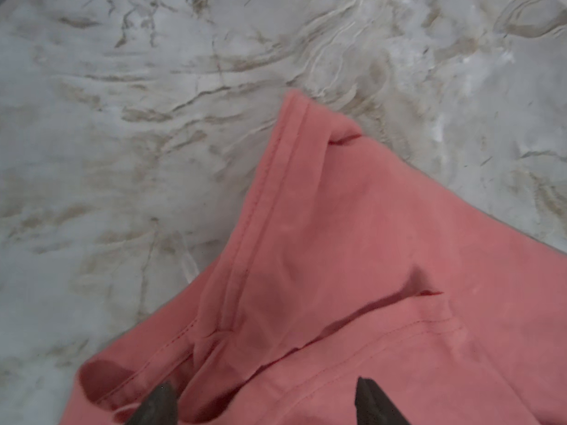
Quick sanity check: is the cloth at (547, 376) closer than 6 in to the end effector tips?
nope
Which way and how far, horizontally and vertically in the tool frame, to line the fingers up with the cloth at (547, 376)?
6.6 in right, then 2.7 in down
